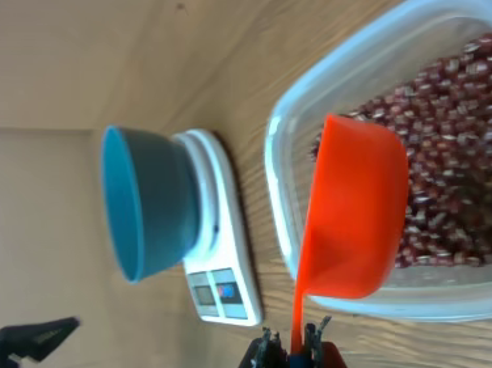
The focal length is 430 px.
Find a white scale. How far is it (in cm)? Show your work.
Location: (215, 261)
Endpoints: (190, 130), (230, 323)
Size in pixels = √((230 - 190)² + (323 - 130)²) = 197 px
Physical size ≈ 21.4 cm
Depth = focal length · physical size / size in pixels = 430 · 21.4 / 197 = 46.7 cm
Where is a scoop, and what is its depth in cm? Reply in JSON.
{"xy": [350, 203], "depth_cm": 11.1}
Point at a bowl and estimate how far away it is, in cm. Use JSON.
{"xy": [423, 32], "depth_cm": 16.1}
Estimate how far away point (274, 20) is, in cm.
35.4
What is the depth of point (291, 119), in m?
0.230
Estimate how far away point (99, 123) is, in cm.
100.1
